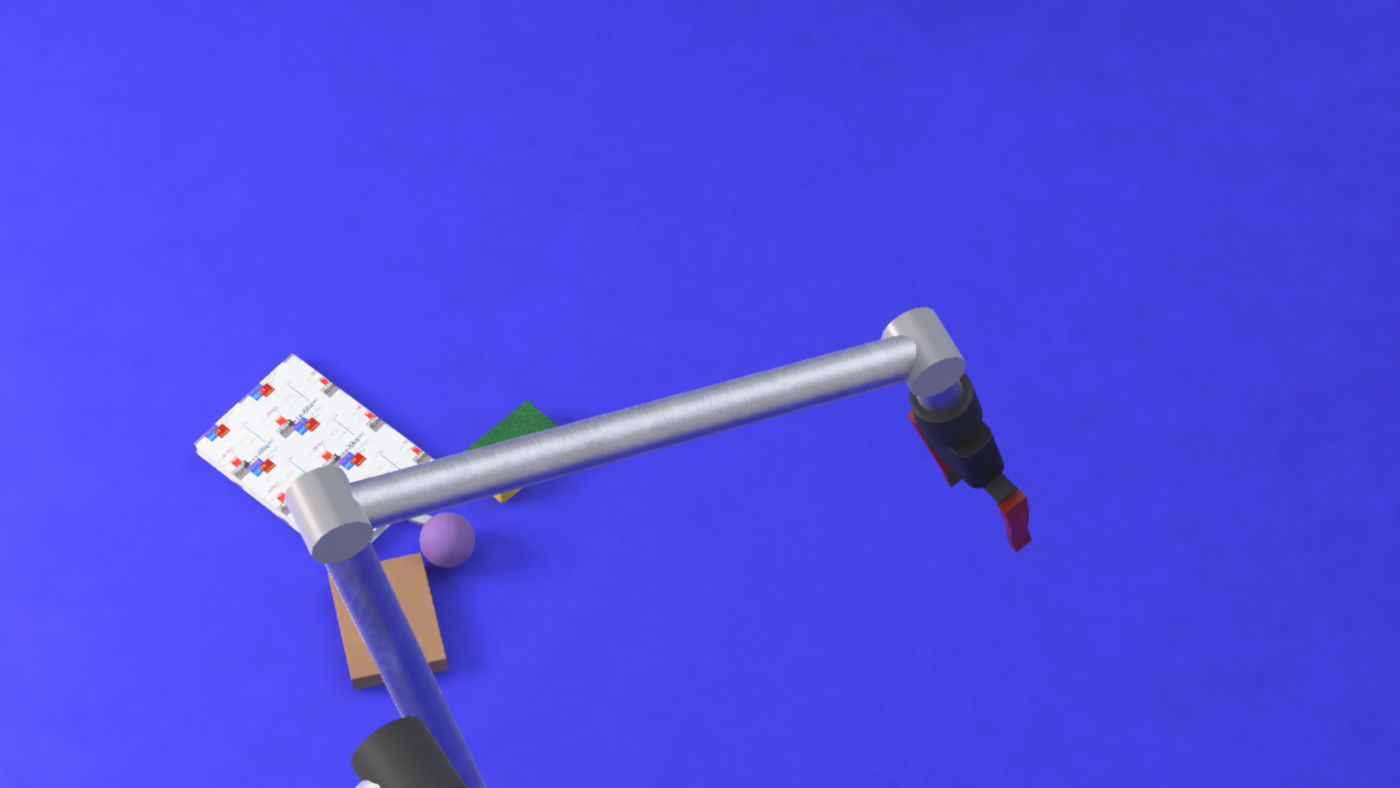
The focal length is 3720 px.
[request] Give the depth of the book at [301, 437] relative to the camera.
[reply] approx. 3.88 m
[request] Is the camera closer to the surface at [413, 470] than to the ball at [447, 540]? Return a boolean.
[reply] true
[request] Estimate the camera's range to the surface at [1250, 650].
[reply] approx. 3.75 m
[request] Is the separation between the surface at [393, 448] and the camera under 3 m? Return a boolean.
[reply] false
[request] How far away from the viewer does the surface at [1359, 377] sit?
[reply] approx. 3.92 m
[request] How far is the surface at [678, 387] from where the picture was taken?
[reply] approx. 3.93 m
